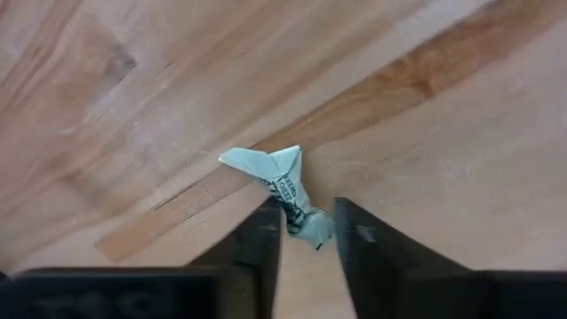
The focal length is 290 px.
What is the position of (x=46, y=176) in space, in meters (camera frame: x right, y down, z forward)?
(-0.104, 0.006, 0.124)

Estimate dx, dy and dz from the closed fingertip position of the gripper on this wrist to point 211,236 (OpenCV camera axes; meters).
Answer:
(-0.042, 0.013, 0.015)

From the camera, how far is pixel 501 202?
0.314 ft

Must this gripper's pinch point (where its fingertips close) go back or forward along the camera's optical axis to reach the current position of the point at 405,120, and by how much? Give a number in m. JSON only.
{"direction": "back", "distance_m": 0.022}

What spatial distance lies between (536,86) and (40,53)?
0.154 meters

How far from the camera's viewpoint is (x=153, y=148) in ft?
0.353

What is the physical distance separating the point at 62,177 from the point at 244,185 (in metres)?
0.082

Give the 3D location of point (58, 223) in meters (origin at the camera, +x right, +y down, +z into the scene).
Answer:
(-0.111, 0.030, 0.138)

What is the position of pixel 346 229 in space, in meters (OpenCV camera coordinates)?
(0.019, 0.021, 0.089)

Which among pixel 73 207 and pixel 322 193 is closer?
pixel 322 193

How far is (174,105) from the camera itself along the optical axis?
9.8cm

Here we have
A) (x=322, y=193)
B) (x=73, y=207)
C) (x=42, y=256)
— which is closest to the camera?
(x=322, y=193)

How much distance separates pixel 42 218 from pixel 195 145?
0.322 feet

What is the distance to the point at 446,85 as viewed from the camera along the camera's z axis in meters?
0.081

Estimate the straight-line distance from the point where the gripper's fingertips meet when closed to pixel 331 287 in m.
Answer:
0.043

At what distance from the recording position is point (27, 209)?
136mm

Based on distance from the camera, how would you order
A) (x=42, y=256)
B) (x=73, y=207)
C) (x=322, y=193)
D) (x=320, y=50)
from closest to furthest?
(x=320, y=50) → (x=322, y=193) → (x=73, y=207) → (x=42, y=256)

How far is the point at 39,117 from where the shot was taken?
4.30 inches

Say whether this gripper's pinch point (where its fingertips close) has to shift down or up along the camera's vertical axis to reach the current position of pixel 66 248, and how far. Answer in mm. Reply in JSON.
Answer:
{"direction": "down", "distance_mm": 26}

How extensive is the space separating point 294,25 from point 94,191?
10.9 centimetres

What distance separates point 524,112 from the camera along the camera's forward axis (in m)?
0.081

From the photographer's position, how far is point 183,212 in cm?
12.1

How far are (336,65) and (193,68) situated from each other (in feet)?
0.145

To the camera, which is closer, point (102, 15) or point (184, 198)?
point (102, 15)

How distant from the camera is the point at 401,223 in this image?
0.106m

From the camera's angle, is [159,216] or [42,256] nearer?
[159,216]
